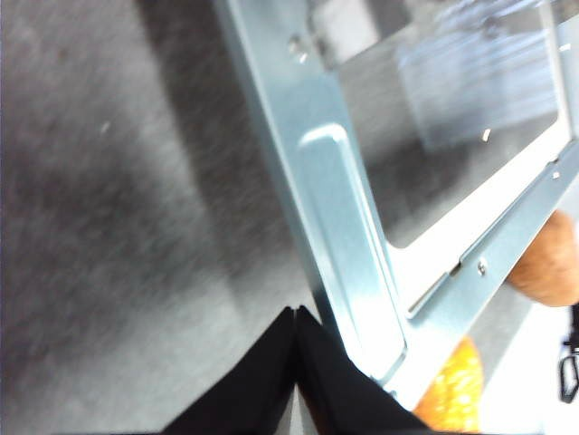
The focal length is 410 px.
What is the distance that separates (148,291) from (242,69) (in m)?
0.074

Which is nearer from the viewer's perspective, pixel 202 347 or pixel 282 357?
pixel 282 357

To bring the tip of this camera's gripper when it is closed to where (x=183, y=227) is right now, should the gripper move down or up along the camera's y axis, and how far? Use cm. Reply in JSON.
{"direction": "up", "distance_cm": 2.7}

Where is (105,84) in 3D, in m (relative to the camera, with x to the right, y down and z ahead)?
(-0.055, -0.039, 0.120)

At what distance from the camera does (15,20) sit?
104mm

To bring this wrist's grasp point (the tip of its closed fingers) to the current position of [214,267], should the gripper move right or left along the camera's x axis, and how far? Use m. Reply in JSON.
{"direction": "left", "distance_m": 0.030}

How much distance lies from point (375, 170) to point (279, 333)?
0.125 meters

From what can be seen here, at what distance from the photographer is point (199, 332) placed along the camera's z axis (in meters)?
0.142

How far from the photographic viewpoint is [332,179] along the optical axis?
107mm

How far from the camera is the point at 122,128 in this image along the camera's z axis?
12.3cm

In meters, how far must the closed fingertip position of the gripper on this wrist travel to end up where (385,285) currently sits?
0.027

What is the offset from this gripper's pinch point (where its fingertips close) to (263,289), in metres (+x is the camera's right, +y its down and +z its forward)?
(-0.014, -0.001, 0.039)

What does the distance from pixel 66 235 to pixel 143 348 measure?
0.042 metres

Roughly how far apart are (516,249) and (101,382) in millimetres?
172

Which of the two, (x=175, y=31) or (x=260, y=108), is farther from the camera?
(x=175, y=31)

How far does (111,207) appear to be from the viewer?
121 millimetres

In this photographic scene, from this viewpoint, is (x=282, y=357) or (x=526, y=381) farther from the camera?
(x=526, y=381)

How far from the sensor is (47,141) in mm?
110

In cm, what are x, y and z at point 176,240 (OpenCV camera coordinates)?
(-3.9, 0.7, 13.6)

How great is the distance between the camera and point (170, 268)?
0.440 feet

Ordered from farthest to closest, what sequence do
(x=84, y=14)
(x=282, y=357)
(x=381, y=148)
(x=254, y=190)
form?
(x=381, y=148), (x=254, y=190), (x=84, y=14), (x=282, y=357)

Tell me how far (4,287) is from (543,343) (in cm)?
49.6

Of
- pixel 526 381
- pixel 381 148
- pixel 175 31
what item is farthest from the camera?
pixel 526 381

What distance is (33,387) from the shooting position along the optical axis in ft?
0.350

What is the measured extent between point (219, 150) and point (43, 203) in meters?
0.058

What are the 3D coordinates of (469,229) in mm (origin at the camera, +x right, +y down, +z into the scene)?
(77, 5, 183)

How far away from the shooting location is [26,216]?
0.348 ft
